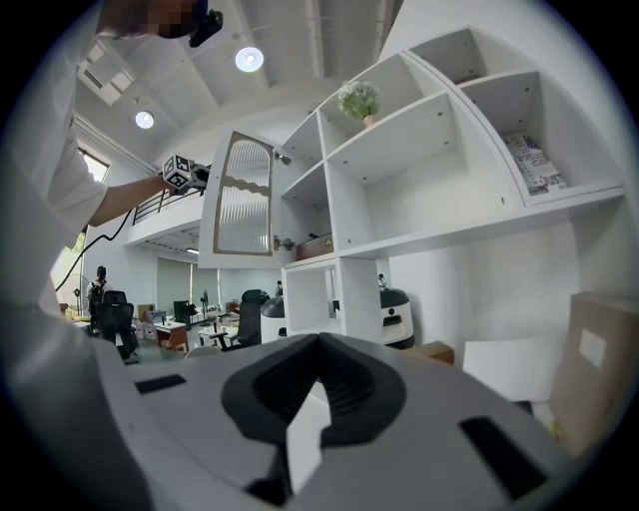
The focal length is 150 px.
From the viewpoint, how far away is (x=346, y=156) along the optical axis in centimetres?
41.5

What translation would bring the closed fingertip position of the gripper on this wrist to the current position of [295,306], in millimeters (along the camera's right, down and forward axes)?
(-92, 142, 465)

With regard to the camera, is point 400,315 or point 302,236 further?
point 400,315

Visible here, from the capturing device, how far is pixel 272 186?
59.9 cm

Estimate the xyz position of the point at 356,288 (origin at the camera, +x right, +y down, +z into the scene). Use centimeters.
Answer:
(10.5, 8.9, 41.7)

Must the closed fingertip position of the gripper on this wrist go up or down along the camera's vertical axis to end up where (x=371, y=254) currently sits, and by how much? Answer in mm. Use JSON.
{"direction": "up", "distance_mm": 63}

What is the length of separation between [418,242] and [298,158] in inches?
30.10

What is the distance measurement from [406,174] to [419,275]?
96.0 cm

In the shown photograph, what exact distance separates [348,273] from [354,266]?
39mm

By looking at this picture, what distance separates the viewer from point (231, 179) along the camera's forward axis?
477mm

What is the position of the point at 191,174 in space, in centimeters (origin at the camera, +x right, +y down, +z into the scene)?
(-42.5, -27.6, 36.6)

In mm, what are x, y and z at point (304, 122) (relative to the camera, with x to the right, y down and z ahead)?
(-73, -610, 539)

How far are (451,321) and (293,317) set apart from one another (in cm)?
98.9

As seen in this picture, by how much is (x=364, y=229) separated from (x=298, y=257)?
0.27 metres

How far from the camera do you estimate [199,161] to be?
254.5 cm

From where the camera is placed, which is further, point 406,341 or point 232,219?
point 406,341

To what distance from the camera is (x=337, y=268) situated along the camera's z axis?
38.2cm

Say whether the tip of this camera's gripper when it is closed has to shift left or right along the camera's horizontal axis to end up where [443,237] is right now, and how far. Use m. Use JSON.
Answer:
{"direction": "right", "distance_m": 0.245}

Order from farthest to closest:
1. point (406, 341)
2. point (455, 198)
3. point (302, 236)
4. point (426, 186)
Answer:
1. point (406, 341)
2. point (302, 236)
3. point (426, 186)
4. point (455, 198)

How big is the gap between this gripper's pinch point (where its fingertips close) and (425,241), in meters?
0.29

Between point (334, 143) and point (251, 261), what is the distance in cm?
54.0

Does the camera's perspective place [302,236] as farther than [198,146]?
No

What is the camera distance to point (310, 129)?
22.82 inches

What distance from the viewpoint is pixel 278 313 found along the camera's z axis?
106.0 centimetres

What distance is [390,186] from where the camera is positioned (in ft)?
1.67

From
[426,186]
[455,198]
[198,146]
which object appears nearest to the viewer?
[455,198]

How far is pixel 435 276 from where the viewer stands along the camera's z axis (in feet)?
3.01
